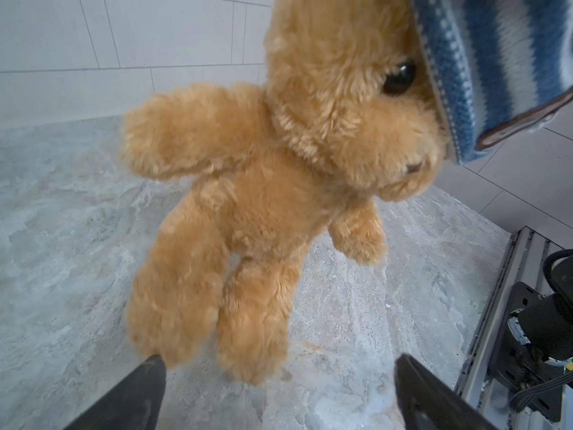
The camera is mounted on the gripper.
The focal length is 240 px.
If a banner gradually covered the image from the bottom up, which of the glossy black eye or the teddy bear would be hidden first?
the teddy bear
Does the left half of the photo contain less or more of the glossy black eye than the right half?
less
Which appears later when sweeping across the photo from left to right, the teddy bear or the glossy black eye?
the glossy black eye
